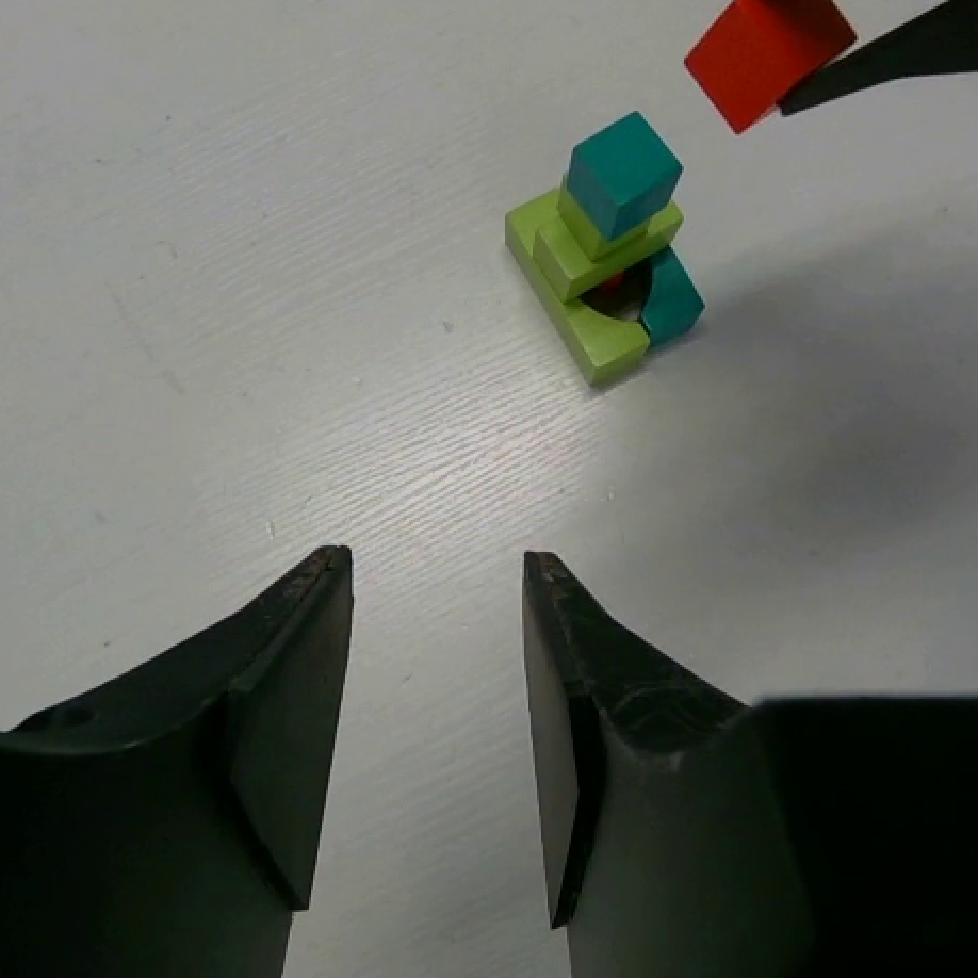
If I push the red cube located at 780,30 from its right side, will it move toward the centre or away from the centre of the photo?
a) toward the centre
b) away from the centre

a)

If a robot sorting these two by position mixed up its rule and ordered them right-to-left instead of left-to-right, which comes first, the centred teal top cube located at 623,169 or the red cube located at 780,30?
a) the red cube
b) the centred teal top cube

a)

